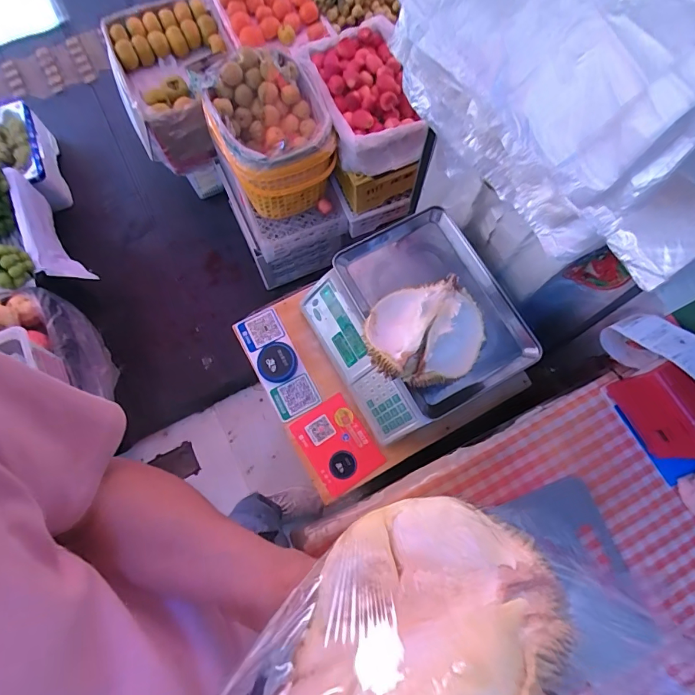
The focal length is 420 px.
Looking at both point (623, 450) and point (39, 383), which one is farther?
point (623, 450)

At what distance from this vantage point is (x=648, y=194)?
1.093 feet

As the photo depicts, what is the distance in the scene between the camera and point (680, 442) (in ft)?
1.849

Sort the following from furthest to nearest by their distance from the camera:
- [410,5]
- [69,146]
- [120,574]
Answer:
[69,146], [410,5], [120,574]

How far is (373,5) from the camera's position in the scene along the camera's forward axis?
1355 mm

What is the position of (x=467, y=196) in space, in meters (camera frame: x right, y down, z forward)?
(0.207, -0.259, 0.723)

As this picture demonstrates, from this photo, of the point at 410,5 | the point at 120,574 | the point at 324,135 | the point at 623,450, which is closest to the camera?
the point at 120,574

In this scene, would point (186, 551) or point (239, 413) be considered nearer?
point (186, 551)

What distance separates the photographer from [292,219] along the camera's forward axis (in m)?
1.264

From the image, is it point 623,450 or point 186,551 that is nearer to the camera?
point 186,551

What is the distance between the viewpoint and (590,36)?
30.7cm

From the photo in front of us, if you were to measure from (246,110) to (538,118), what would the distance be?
3.262 ft

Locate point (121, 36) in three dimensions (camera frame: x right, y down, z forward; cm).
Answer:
(-78.8, -108.7, 146.8)

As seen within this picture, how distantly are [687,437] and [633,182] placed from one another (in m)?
0.386

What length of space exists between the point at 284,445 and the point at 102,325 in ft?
2.450

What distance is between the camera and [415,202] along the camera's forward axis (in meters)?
0.878

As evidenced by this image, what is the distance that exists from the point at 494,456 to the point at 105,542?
0.503m

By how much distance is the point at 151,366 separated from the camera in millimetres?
1438

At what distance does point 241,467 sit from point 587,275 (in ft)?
3.942

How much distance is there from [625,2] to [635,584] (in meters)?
0.675

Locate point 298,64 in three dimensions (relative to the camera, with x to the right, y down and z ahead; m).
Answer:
(-0.127, -0.733, 1.087)

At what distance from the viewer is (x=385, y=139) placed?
1.064 meters

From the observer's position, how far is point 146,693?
0.946 ft
